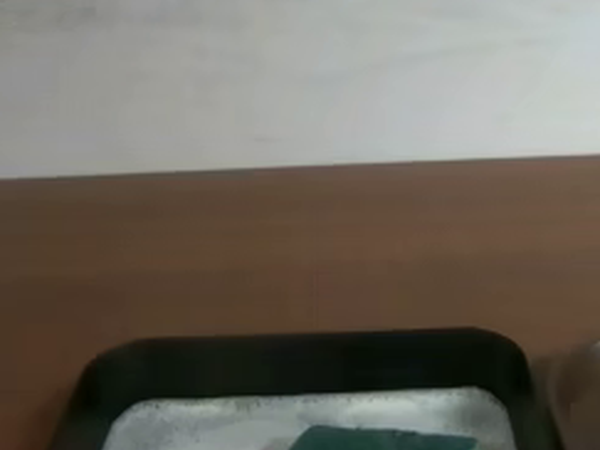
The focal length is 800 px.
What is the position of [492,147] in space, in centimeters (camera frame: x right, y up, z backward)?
(15.4, 6.2, -62.7)

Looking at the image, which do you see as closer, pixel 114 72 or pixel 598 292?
pixel 598 292

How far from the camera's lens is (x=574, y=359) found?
1.228ft

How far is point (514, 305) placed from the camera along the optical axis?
0.441 m

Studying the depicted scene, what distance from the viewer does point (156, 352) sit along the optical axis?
365 mm

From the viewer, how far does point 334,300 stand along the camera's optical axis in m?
0.461

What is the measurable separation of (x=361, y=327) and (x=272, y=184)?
0.205m

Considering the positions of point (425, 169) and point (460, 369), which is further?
point (425, 169)

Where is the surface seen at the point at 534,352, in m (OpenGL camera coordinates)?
(0.121, -0.066, -0.401)

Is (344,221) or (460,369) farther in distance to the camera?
(344,221)

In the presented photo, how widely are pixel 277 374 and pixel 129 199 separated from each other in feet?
0.919

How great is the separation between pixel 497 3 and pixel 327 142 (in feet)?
0.541

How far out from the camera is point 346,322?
0.439 meters

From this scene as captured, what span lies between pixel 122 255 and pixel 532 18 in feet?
1.097

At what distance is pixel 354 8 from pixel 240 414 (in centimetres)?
33.4

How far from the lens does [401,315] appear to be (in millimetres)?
442

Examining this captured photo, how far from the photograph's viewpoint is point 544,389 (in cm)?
33.6

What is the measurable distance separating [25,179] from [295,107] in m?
0.214

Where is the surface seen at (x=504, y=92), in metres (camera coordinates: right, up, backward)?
(0.158, 0.102, -0.606)

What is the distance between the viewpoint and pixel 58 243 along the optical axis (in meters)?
0.549

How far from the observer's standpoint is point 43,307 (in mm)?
479
